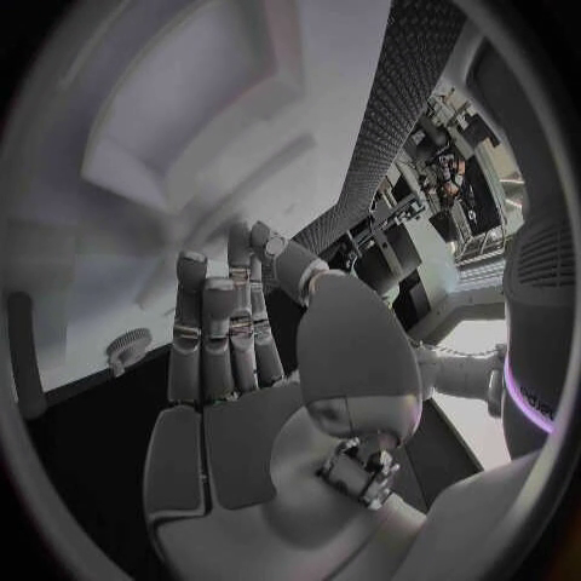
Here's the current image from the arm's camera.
Looking at the spot at x=291, y=212 and the spot at x=214, y=367, the one further back is the spot at x=291, y=212.
The vector from the spot at x=214, y=367 to the spot at x=291, y=212 has a length of 140 millimeters.
Along the camera's viewing axis, the spot at x=427, y=266 is 2544 millimeters out.
Of the spot at x=370, y=203 and the spot at x=211, y=150, the one with the larger depth is the spot at x=370, y=203.
